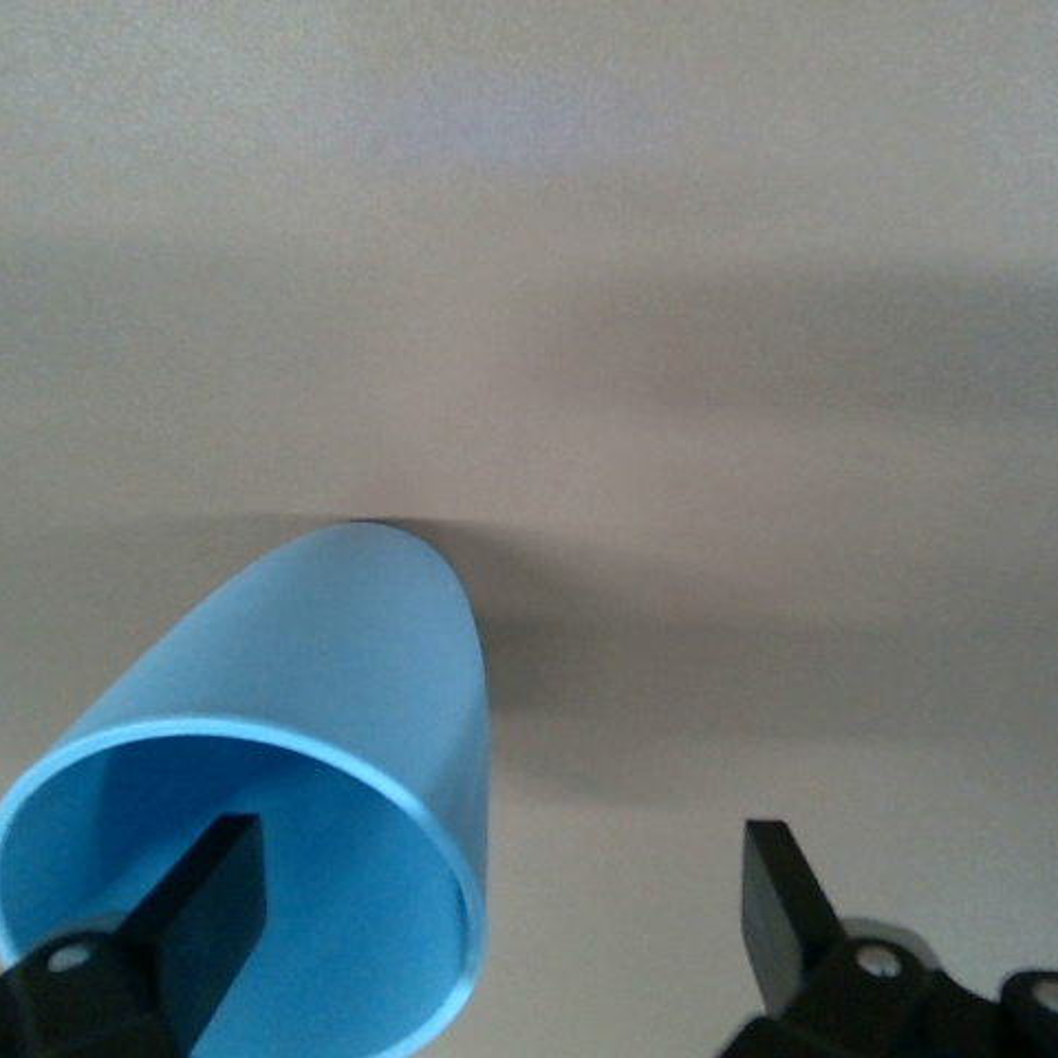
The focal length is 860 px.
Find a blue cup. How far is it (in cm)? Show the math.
Position in the image: (309, 699)
Edge pixels: (9, 790), (486, 790)
Span in pixels = 486 - 9 = 477 px
Physical span ≈ 7.2 cm
Depth = focal length × physical span / span in pixels = 860 × 7.2 / 477 = 13.0 cm
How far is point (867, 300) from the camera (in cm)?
19.5
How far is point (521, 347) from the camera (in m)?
0.201
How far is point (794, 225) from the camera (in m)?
0.189
